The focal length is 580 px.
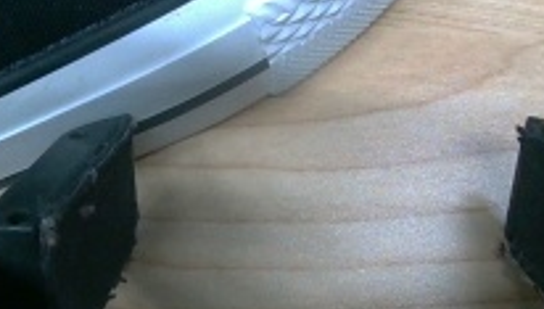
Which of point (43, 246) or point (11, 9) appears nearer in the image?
point (43, 246)

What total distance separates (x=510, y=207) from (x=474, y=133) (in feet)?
0.08

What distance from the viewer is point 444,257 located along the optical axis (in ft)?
0.34

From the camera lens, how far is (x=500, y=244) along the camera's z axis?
106 millimetres

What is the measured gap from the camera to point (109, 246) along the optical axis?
78mm

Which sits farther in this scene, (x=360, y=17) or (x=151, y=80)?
(x=360, y=17)

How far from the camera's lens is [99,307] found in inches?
2.95

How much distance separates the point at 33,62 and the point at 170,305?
47 mm

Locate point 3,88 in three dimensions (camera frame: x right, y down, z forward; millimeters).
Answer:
(-40, -10, 86)

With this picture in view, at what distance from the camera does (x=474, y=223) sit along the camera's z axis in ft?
0.35

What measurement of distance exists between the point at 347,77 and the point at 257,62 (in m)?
0.02

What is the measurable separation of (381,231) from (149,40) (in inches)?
2.11

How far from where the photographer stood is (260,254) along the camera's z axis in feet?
0.34

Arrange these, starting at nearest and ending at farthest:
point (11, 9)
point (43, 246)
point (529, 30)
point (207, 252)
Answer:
point (43, 246) < point (11, 9) < point (207, 252) < point (529, 30)

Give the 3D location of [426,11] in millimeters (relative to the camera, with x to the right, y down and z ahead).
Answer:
(35, -32, 129)

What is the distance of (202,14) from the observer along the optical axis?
95 mm

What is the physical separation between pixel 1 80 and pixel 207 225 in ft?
0.14

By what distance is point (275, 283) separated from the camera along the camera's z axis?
102mm

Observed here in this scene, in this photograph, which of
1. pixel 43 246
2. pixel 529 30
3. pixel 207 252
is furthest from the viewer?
pixel 529 30

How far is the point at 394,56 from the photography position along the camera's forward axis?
124mm

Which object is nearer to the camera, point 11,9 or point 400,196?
point 11,9

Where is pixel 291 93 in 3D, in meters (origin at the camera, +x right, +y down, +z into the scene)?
(0.004, -0.013, 0.120)

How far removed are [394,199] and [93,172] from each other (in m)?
0.06
